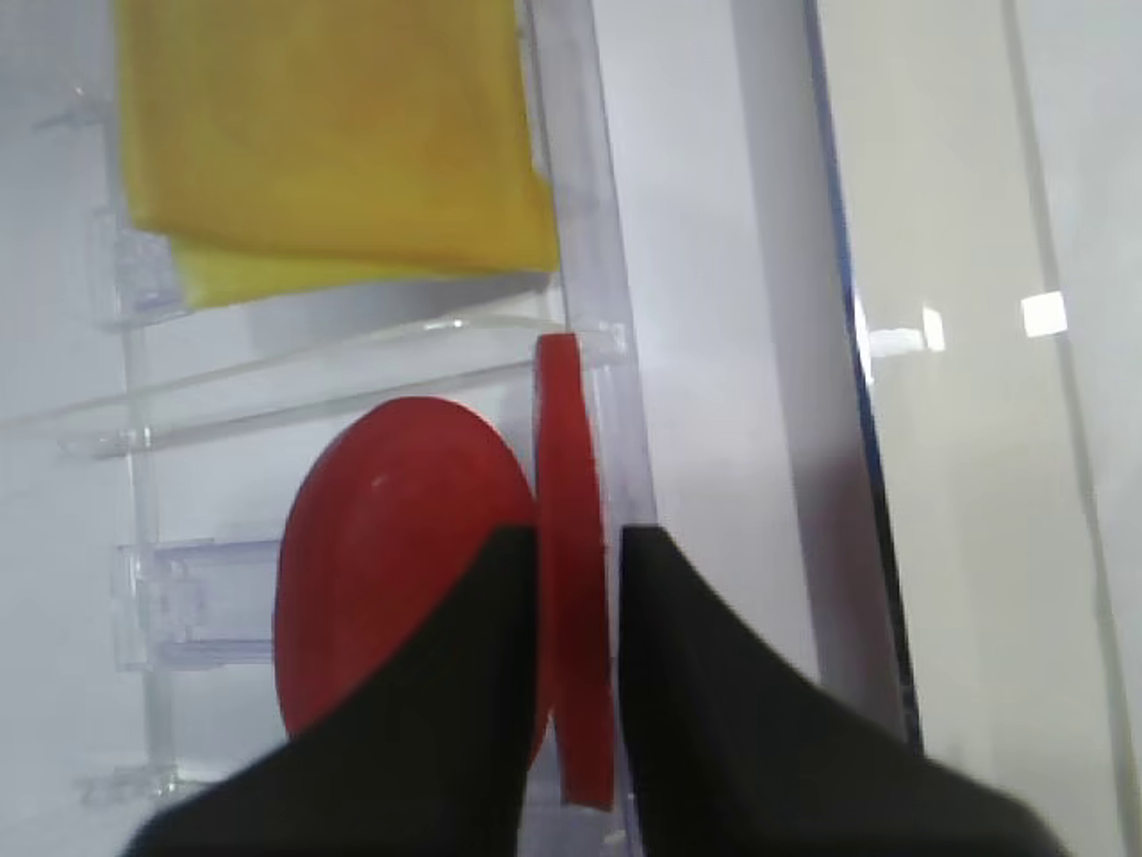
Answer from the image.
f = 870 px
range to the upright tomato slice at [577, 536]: 11.4 cm.
